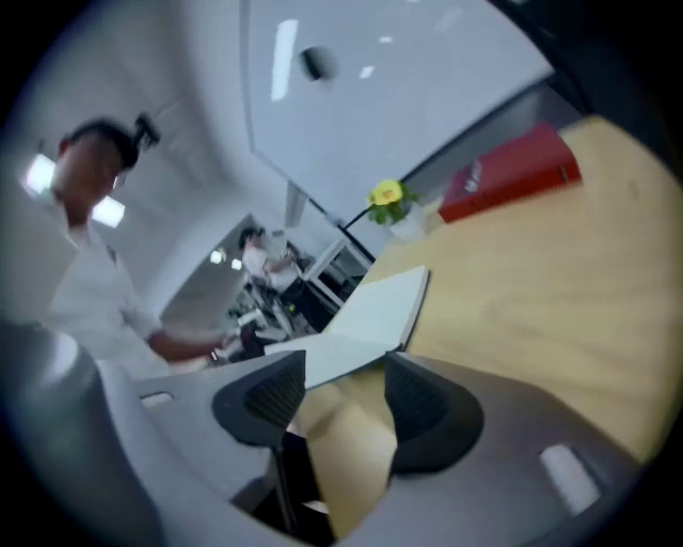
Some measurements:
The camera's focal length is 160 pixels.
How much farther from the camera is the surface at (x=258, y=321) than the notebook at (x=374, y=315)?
8.2 centimetres
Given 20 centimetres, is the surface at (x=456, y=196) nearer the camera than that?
no
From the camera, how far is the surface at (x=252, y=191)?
215.0 centimetres
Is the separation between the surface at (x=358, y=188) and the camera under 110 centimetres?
yes
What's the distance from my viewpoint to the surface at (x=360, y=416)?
16.5 centimetres
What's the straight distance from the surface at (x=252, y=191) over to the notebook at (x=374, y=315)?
266.9 centimetres
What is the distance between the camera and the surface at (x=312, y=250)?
274.8 centimetres
